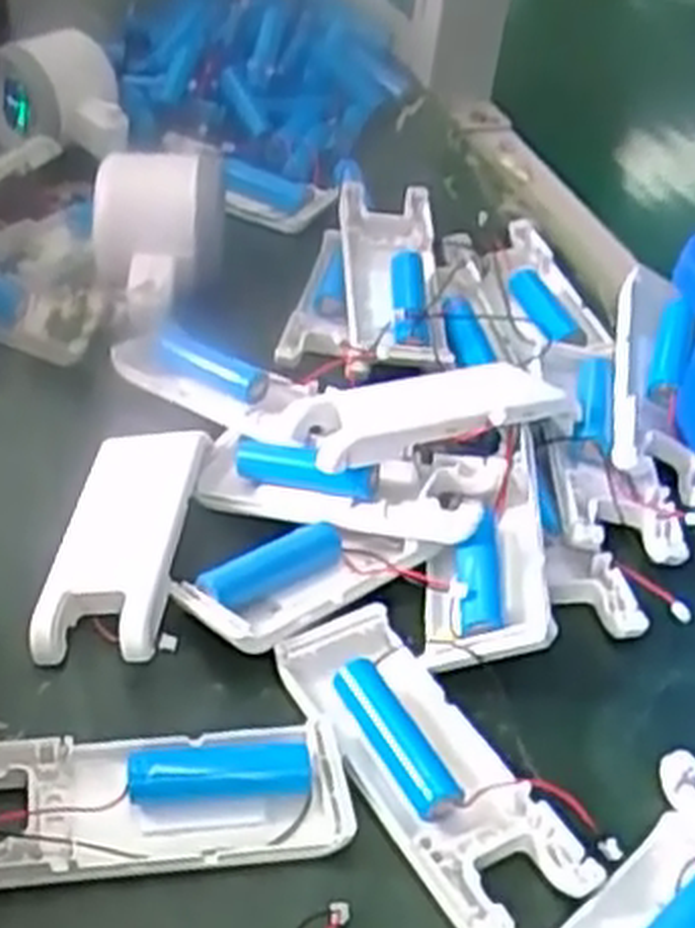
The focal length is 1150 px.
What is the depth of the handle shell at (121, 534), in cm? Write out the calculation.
Opposite edges: (123, 437), (61, 663)
True size: about 7.8 cm
Apparent size = sqrt((123 - 61)^2 + (663 - 437)^2) = 234 px
Depth = focal length * true size / apparent size = 1150 * 7.8 / 234 = 38.3 cm
